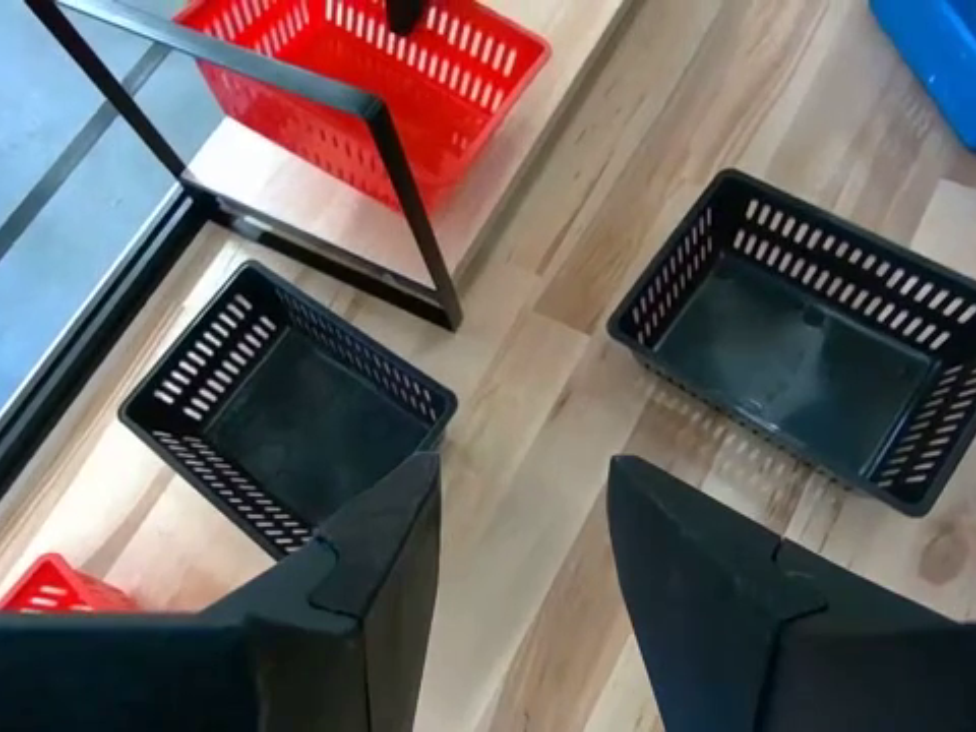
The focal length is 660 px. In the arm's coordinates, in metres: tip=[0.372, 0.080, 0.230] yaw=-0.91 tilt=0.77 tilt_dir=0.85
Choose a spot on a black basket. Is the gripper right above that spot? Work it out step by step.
Black basket: at (291, 407)
Where the gripper would land: (587, 600)
Error right in the image ≈ -0.169 m
Error up in the image ≈ 0.112 m
Image right, in the arm's axes = (cos(yaw), sin(yaw)) = (cos(-0.91), sin(-0.91)) = (0.614, -0.790)
Image up, in the arm's axes = (-sin(yaw), cos(yaw)) = (0.790, 0.614)
Move = error right × image right + error up × image up = -0.169 × (0.614, -0.790) + 0.112 × (0.790, 0.614) = (-0.015, 0.202) m
Target = tip + move = (0.372, 0.080) + (-0.015, 0.202) = (0.357, 0.282) m
Length of the move = √((-0.015)² + 0.202²) = 0.203 m
Lined up (within 0.02 m)? 0.203 ≥ 0.02, so no
